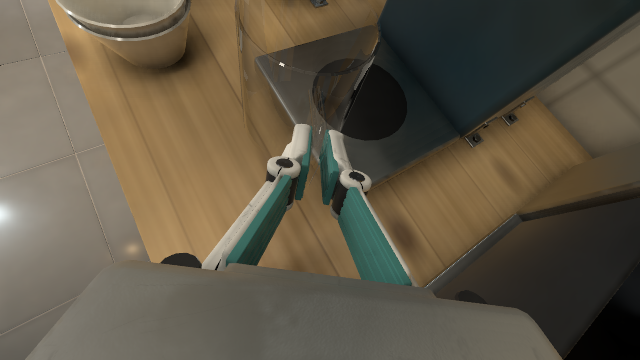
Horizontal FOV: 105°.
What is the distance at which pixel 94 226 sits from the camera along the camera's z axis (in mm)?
1037

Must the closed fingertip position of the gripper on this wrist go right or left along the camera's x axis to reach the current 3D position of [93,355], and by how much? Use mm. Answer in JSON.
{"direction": "left", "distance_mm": 30}

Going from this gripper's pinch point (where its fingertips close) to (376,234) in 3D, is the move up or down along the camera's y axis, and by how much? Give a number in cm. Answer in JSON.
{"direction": "down", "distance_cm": 4.0}

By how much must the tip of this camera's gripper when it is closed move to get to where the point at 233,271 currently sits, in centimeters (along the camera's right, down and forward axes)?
(-1.7, 4.0, -11.5)

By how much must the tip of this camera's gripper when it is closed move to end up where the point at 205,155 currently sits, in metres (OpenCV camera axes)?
(-0.128, -0.009, 0.112)

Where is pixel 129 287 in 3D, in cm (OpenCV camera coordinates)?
(-3.4, 1.9, 4.4)

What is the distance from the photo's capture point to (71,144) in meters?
1.135

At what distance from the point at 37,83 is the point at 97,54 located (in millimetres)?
1457

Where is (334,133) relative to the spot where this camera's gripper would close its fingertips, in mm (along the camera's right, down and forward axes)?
(13, -13, 0)

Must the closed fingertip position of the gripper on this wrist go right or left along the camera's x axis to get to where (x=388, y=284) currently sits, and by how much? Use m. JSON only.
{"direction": "right", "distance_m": 0.020}

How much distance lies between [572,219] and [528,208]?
3.06 inches

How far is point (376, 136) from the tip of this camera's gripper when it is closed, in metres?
0.156

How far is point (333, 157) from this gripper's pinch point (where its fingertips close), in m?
0.030

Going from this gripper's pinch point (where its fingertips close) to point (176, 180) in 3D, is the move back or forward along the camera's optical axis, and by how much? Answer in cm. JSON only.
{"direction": "forward", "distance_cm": 9.6}

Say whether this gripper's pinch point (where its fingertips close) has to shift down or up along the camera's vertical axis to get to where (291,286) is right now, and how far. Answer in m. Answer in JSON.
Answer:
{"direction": "down", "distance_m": 0.041}

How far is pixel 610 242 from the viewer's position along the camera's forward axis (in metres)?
0.178

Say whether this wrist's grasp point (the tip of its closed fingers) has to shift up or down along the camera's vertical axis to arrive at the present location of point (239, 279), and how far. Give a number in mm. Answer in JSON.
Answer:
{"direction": "down", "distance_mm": 39}

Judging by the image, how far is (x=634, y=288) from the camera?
238mm

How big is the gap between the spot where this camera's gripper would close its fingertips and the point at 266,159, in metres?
0.139

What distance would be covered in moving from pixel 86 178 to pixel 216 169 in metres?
1.226
